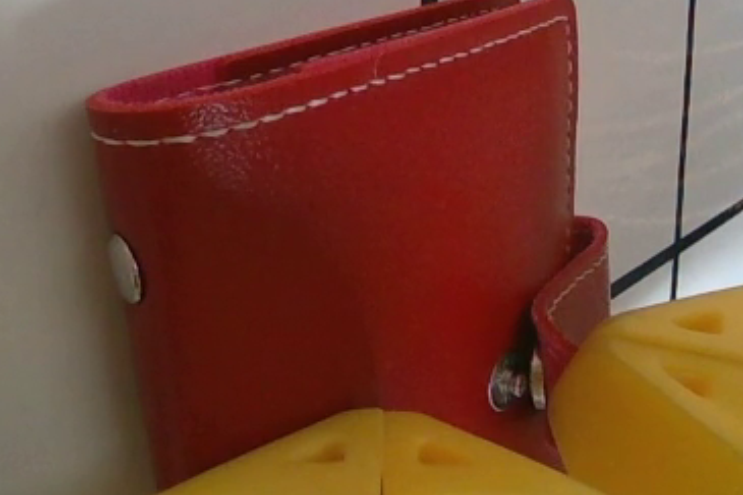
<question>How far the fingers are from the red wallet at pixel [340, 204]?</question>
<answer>~3.1 cm</answer>
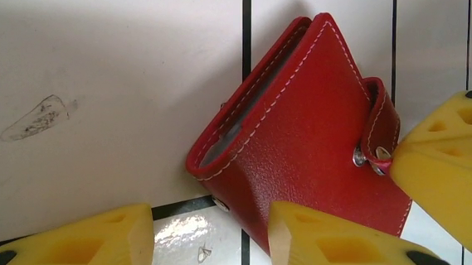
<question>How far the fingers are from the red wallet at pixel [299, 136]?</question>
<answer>~3.8 cm</answer>
